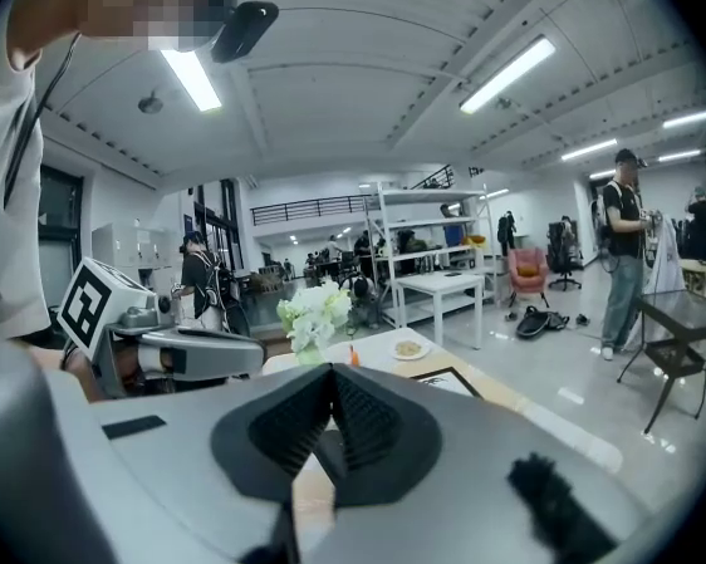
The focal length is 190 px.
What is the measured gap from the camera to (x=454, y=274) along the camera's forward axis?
2.01 metres

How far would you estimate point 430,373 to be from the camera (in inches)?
19.14

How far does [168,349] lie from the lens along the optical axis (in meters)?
0.10

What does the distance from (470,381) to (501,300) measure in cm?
345.2

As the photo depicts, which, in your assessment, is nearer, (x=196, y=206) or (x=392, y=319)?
(x=392, y=319)

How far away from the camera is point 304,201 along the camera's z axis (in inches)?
155.77

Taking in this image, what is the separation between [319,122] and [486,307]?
371.3 centimetres

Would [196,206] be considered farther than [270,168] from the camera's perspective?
Yes

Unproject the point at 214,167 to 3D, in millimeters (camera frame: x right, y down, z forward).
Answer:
(-2074, -1720, 2127)

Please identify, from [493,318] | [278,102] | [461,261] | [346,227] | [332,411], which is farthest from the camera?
[346,227]

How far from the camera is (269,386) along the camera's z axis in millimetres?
74

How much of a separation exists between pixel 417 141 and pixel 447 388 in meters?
3.55

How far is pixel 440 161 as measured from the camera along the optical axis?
2.91 meters

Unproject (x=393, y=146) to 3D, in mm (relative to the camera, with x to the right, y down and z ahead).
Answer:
(676, -2116, 2544)

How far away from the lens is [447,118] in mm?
2021

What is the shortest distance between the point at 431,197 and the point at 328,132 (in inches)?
71.40

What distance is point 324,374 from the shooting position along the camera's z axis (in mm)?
101

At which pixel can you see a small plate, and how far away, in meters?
[410,348], 0.632 meters
